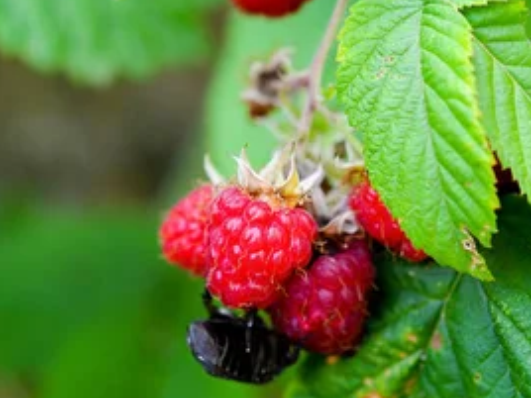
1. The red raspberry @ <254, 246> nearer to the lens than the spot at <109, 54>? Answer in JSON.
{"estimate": true}
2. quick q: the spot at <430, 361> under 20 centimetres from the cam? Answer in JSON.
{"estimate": false}
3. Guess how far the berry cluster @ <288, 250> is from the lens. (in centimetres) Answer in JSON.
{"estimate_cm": 24.2}
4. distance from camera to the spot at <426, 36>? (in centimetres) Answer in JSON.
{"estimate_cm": 24.2}
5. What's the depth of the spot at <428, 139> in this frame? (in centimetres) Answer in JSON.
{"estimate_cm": 23.6}
